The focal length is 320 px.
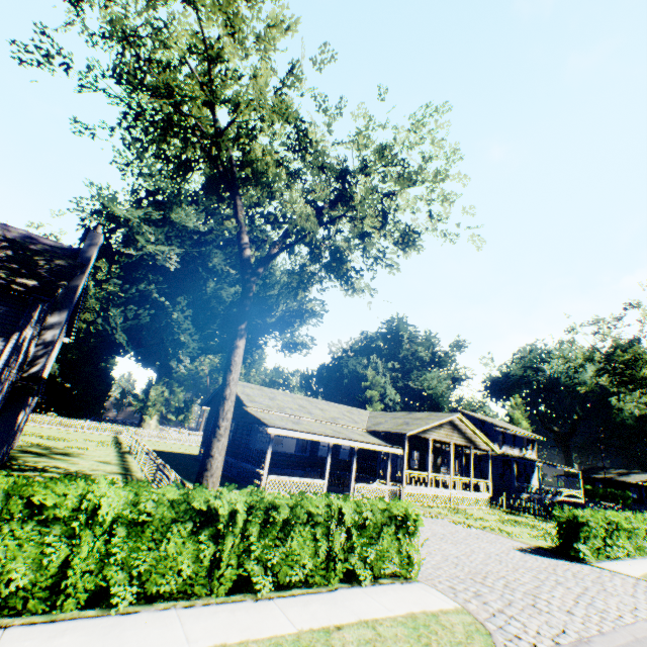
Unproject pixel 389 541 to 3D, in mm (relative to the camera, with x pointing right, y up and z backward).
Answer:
(1698, -5587, -8297)

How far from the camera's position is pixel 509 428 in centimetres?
4203

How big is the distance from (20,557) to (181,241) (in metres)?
43.1

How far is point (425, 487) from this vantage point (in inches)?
904

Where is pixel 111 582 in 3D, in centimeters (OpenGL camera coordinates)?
(-340, -416, -520)

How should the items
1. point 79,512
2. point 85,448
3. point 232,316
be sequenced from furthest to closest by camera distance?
point 232,316 > point 85,448 > point 79,512

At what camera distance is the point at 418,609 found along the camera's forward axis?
681cm

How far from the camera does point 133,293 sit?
4125 centimetres

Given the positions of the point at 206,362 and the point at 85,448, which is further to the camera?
the point at 206,362

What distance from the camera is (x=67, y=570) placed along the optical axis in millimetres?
4980

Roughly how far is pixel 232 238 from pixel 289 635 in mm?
44517

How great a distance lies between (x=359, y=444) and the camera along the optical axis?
67.2 feet

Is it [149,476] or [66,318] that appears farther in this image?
[66,318]

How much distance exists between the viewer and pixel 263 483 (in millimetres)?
17281

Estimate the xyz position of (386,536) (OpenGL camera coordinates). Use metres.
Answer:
(1.60, -5.40, -8.20)

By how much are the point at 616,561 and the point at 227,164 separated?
2498cm

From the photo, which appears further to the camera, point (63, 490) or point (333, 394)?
point (333, 394)

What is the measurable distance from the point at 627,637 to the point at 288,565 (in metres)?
7.73

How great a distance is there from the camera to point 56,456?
61.3ft

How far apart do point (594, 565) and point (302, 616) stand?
1405cm

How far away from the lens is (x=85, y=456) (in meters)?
20.3

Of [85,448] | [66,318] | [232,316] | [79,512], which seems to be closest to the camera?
[79,512]

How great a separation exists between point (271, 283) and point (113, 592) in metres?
48.3
